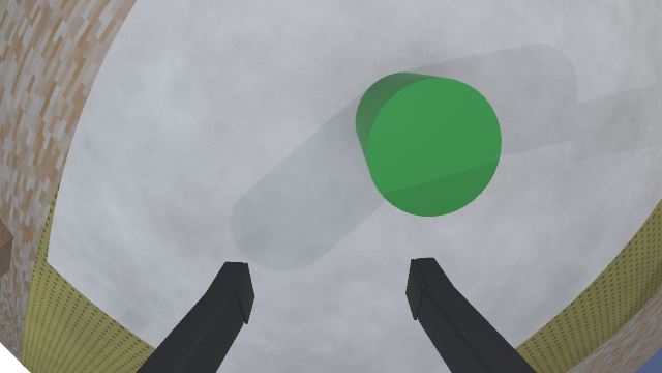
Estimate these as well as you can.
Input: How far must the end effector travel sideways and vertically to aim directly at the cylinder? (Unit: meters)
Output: right: 0.037, up: 0.043
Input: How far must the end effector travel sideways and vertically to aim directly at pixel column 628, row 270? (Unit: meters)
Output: right: 0.345, down: 0.106
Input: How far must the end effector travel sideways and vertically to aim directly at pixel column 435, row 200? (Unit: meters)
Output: right: 0.043, up: 0.019
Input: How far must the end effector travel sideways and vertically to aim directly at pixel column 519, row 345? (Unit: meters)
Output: right: 0.205, down: 0.186
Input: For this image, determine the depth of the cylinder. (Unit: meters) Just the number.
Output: 0.109
